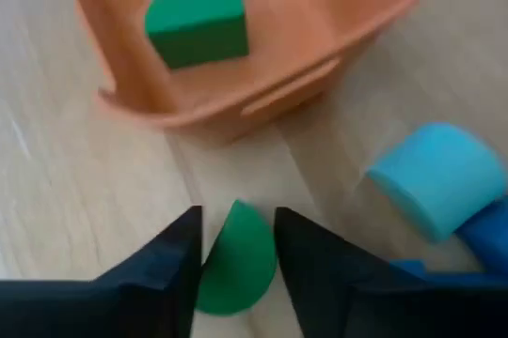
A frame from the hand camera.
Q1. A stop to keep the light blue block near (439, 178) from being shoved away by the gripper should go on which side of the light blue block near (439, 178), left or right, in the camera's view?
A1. right

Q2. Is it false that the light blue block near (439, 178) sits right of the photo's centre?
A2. no

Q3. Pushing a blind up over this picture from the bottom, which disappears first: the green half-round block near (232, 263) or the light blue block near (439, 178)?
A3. the green half-round block

